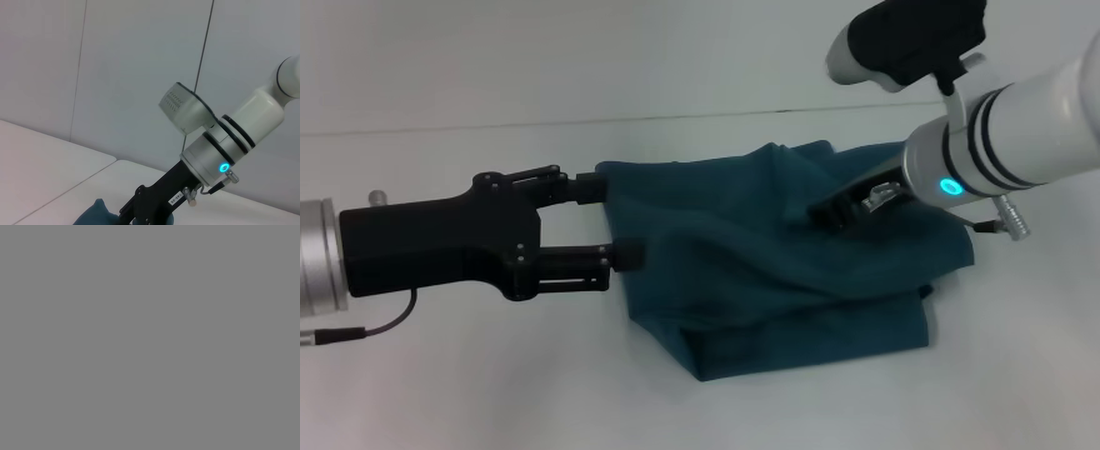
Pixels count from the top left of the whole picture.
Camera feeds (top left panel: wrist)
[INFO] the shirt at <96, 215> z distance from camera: 48 cm
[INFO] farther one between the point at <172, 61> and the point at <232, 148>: the point at <172, 61>
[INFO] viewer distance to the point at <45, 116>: 100 cm
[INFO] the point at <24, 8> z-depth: 96 cm
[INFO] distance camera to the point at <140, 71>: 87 cm
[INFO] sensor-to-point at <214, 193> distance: 78 cm
